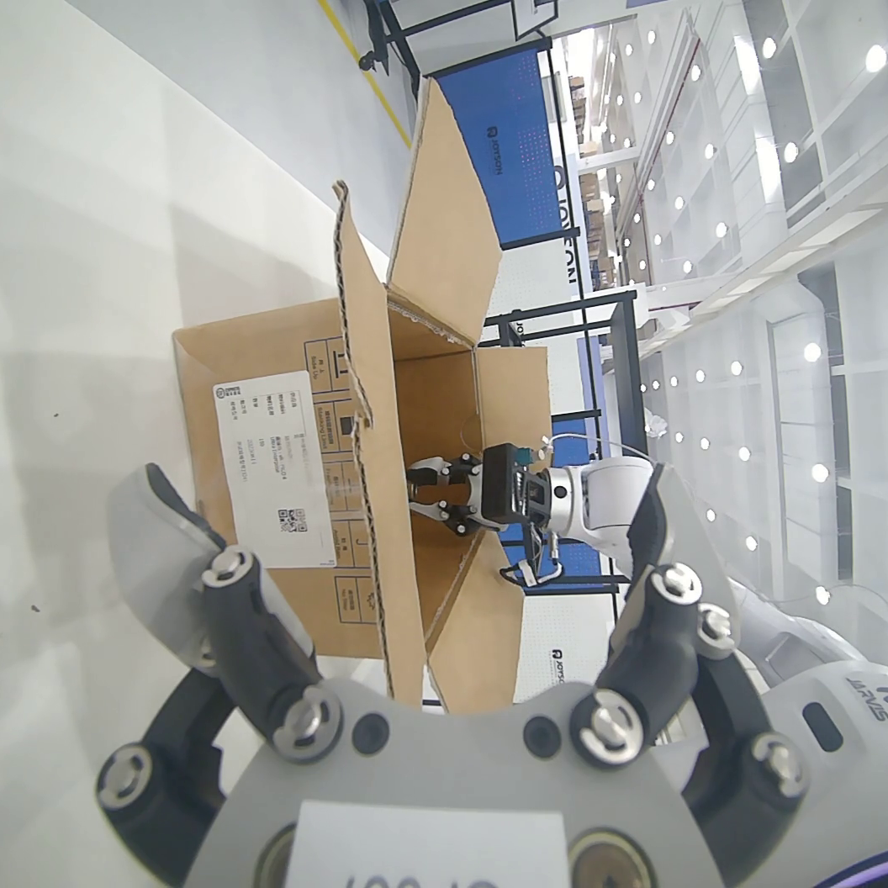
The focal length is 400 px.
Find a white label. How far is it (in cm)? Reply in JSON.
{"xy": [269, 442], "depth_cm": 26.5}
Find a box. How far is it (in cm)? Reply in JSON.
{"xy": [310, 408], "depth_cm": 25.5}
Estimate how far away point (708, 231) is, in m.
4.446
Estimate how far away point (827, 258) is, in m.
3.686
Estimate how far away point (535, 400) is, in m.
0.491
